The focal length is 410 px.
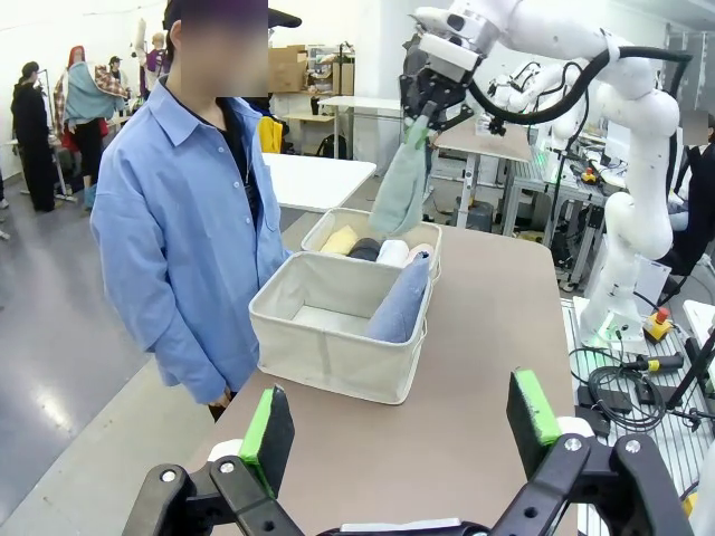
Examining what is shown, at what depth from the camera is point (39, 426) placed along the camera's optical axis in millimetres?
1438

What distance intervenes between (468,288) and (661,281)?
174.1 cm

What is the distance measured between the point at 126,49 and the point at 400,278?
5.65m

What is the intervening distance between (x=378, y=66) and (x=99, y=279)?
10.584 feet

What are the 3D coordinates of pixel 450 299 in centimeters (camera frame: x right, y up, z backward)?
(22.2, -6.3, -93.3)

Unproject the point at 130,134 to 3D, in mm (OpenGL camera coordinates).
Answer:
(-407, 249, -621)

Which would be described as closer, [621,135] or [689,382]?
[689,382]

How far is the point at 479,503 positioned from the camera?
0.51 meters

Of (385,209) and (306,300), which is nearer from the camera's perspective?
(385,209)

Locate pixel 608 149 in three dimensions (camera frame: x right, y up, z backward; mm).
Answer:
(1733, 852, -2318)

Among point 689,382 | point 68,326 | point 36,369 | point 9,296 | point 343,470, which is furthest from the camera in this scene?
point 9,296

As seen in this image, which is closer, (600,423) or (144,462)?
(600,423)

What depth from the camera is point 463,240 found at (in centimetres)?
118.5

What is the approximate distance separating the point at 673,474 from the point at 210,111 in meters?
1.26

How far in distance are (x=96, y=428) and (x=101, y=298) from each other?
44.31 inches

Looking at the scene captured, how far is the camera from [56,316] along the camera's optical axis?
2.14m

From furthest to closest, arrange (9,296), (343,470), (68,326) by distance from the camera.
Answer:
1. (9,296)
2. (68,326)
3. (343,470)

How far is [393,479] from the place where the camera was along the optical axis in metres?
0.55

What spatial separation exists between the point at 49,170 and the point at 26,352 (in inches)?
93.08

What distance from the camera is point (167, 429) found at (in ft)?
5.08

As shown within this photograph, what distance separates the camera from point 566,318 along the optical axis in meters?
1.10

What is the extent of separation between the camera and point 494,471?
55.3cm

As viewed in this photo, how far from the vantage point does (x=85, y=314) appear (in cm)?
218.4
